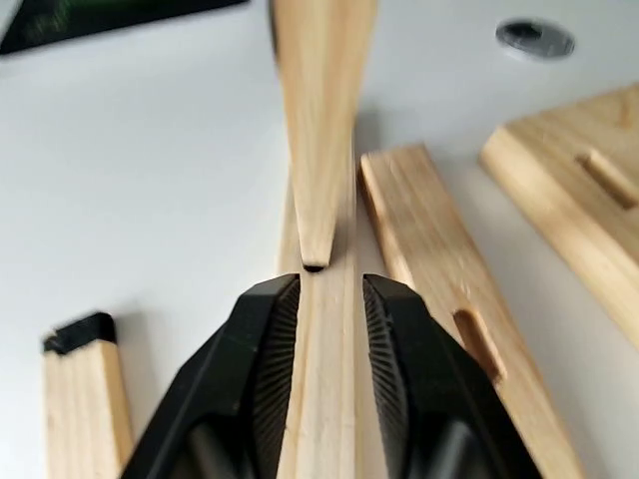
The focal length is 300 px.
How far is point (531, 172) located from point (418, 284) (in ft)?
0.276

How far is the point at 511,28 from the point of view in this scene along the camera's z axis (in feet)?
0.752

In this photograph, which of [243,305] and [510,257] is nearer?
[243,305]

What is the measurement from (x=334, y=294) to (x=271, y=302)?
0.177ft

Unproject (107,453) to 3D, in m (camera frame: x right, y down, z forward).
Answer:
(-0.077, 0.067, 0.105)

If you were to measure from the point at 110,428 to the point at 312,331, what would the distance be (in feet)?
0.262

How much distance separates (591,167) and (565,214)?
32 millimetres

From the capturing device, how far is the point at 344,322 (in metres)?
0.118

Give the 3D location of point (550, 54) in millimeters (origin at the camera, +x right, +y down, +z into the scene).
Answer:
(161, -150, 216)

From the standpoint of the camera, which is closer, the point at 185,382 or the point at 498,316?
the point at 185,382

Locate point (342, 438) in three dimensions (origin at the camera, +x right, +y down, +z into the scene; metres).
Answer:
(0.005, 0.059, 0.101)

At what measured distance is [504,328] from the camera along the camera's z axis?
11.4 centimetres

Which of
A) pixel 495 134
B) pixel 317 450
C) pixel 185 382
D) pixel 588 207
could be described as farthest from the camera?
pixel 495 134

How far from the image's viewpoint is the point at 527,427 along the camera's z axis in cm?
9.9

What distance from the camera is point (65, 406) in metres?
0.113

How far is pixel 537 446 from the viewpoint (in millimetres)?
96

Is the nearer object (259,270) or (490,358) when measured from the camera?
(490,358)

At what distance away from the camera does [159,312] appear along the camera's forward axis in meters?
0.140

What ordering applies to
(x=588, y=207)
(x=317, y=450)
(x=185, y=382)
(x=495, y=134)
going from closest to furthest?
(x=185, y=382), (x=317, y=450), (x=588, y=207), (x=495, y=134)

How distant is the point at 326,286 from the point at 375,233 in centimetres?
4.4

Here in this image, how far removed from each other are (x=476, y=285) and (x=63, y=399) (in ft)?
0.547

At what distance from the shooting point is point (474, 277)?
12.4 centimetres

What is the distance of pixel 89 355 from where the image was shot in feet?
0.396
